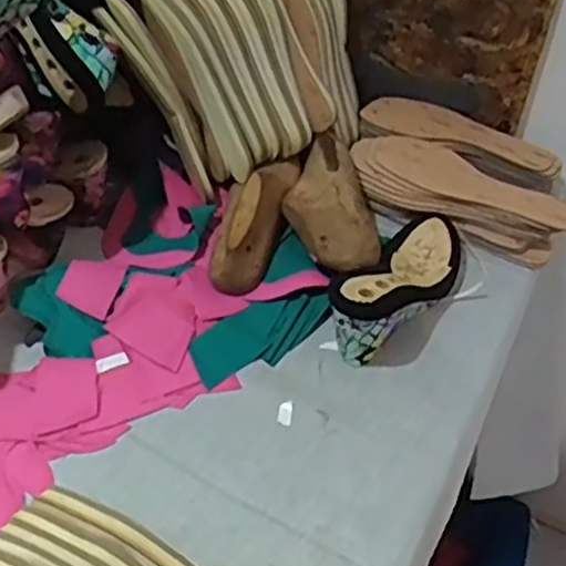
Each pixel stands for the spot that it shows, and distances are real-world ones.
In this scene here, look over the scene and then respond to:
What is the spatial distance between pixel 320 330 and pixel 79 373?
9.22 inches

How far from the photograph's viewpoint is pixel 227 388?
71.8 centimetres

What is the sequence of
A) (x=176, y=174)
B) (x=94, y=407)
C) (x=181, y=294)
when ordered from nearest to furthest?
(x=94, y=407) → (x=181, y=294) → (x=176, y=174)

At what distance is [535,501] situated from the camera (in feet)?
4.487

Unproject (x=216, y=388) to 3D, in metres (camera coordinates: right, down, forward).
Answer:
(-0.063, 0.099, 0.719)

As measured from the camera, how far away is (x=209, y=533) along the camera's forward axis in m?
0.617

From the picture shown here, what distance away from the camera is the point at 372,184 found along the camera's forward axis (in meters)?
0.873

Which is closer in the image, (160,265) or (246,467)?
(246,467)

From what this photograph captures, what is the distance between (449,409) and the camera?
703 mm

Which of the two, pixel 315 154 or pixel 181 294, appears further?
pixel 315 154

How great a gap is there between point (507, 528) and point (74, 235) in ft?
3.129

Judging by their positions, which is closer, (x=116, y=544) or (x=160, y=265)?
(x=116, y=544)

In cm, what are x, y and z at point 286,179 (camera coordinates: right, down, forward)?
(0.4, -11.6, 86.0)

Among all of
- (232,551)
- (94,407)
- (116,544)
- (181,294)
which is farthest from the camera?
(181,294)

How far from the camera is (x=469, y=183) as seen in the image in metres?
0.841

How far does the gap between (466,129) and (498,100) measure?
0.049 m

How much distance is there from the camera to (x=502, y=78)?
2.906ft

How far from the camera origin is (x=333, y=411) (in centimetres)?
69.7

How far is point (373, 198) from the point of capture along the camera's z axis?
2.879 feet

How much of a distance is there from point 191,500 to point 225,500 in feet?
0.094

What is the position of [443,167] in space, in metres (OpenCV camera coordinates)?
(0.182, -0.131, 0.862)

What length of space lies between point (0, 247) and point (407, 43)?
0.526m

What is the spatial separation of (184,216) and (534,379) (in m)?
0.656
